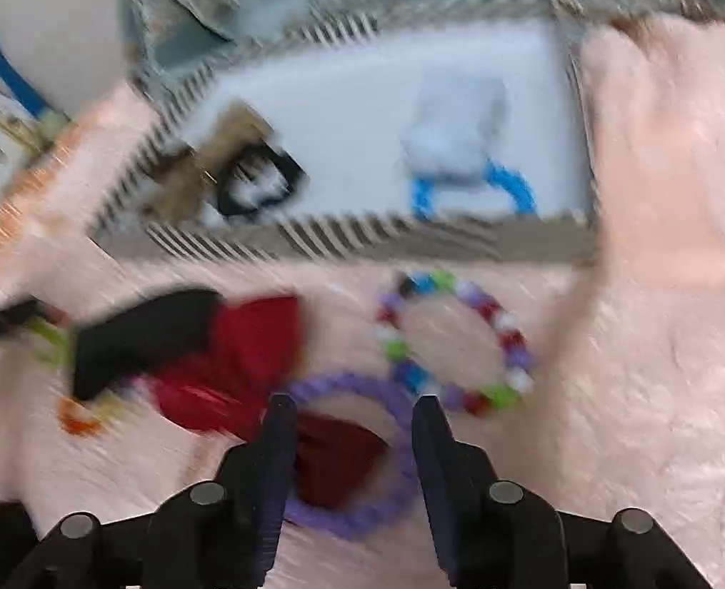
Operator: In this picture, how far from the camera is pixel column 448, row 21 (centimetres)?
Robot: ~29.9 centimetres
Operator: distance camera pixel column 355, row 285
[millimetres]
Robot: ~217 millimetres
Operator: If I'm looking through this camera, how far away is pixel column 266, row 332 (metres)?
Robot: ~0.193 metres
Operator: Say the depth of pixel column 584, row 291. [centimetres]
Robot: ~16.6 centimetres
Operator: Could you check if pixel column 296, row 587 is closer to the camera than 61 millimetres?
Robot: nope
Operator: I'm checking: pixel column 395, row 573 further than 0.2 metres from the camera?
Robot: nope
